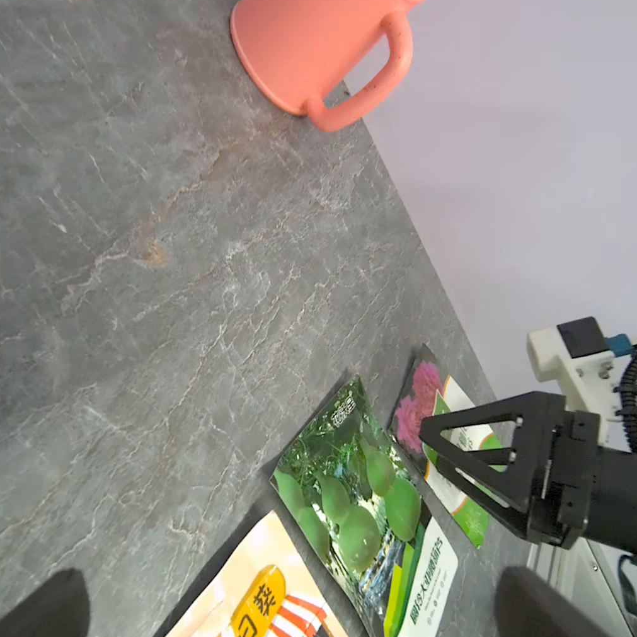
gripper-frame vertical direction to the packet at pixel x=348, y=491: down
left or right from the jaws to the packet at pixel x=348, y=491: right
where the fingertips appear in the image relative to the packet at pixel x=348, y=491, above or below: below
